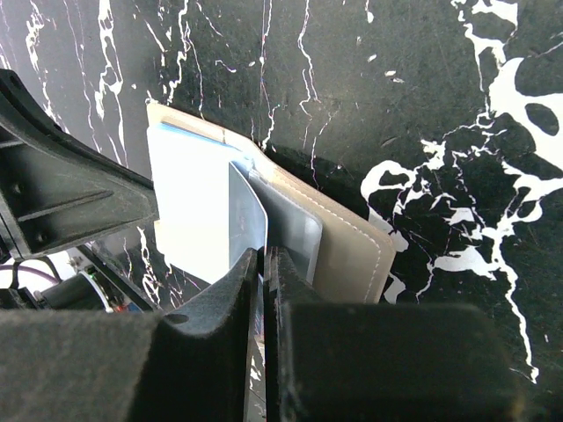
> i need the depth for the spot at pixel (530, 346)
3.2 centimeters
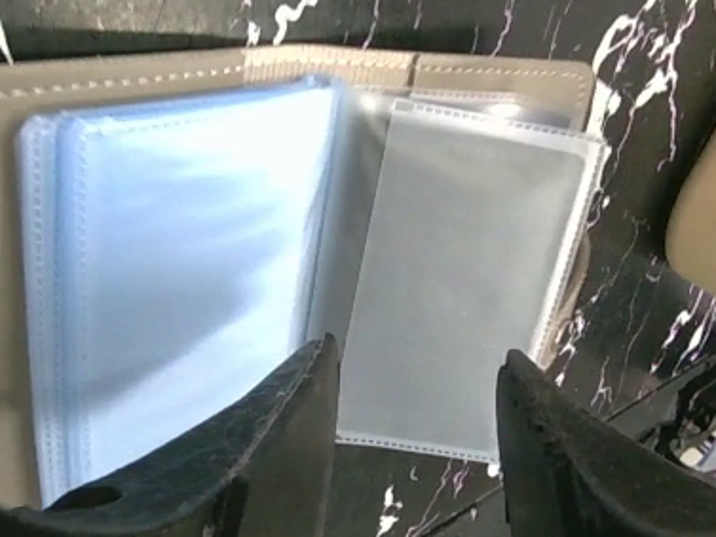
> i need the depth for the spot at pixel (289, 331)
17.7 centimeters
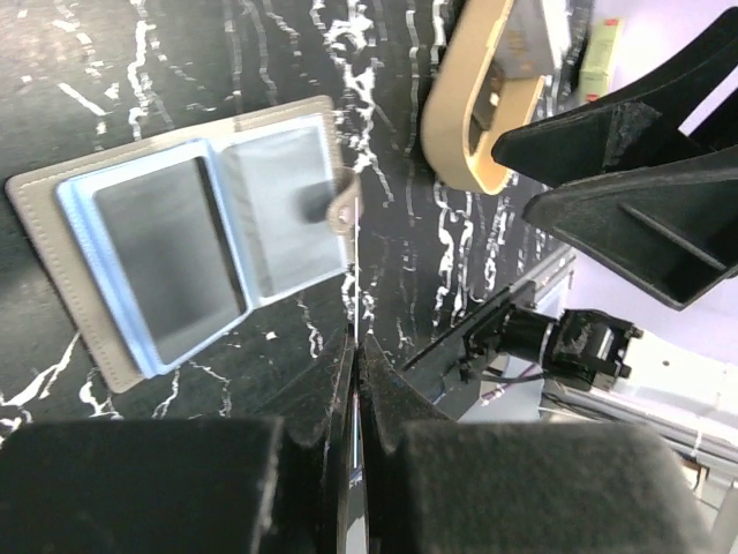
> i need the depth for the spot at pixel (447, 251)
43.6 centimeters
